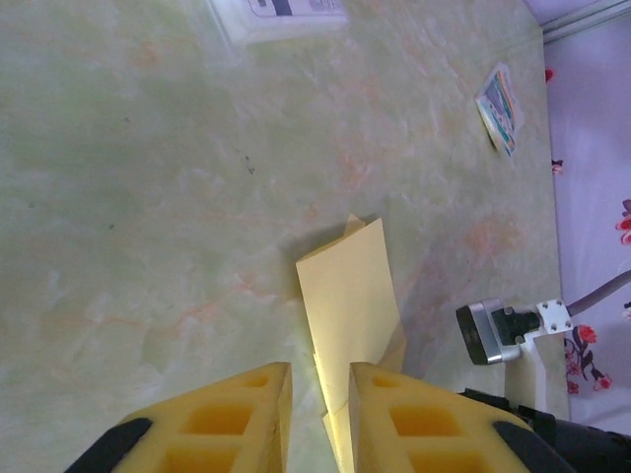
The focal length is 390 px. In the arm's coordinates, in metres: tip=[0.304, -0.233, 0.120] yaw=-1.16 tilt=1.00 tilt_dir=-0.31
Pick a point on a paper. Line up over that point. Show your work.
Paper: at (345, 275)
Going straight down, the gripper lands at: (148, 332)
Gap right in the image: about 0.127 m
Gap up in the image: about 0.033 m
Image right, in the arm's axes = (cos(yaw), sin(yaw)) = (cos(-1.16), sin(-1.16)) = (0.399, -0.917)
Image up, in the arm's axes = (-sin(yaw), cos(yaw)) = (0.917, 0.399)
Move = gap right * image right + gap up * image up = 0.127 * (0.399, -0.917) + 0.033 * (0.917, 0.399) = (0.081, -0.103) m
New position = tip + move = (0.304, -0.233) + (0.081, -0.103) = (0.385, -0.336) m
Distance to move = sqrt(0.081^2 + (-0.103)^2) = 0.131 m
Lined up before moving (within 0.02 m)? 0.131 >= 0.02, so no
